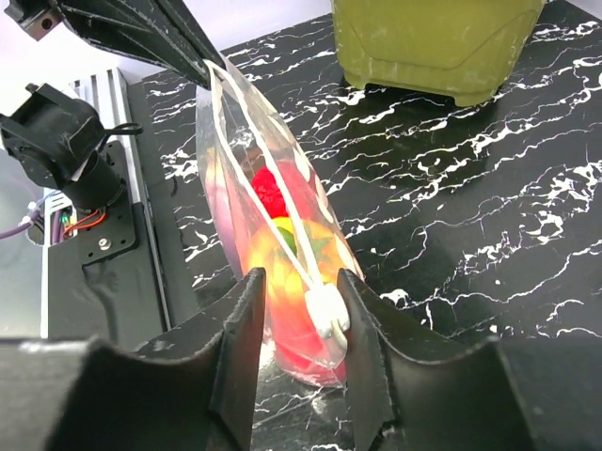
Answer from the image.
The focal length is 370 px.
Is it the white slider near <326, 311> or pixel <533, 318> that's closer to the camera? Answer: white slider near <326, 311>
depth of pixel <179, 56>
[mm] Answer: 182
Camera distance of pixel <223, 90>? [mm] Answer: 188
What is the distance between the camera and pixel <395, 342>? [mm] Answer: 76
Which of pixel <576, 232> or pixel <406, 140> is the shorter distance from the camera? Answer: pixel <576, 232>
If you stretched a string from the white slider near <326, 311> straight to pixel <533, 318>, how long would it be? [mm] Answer: 308
the camera and pixel <395, 425> less than 43mm apart? Answer: Nope
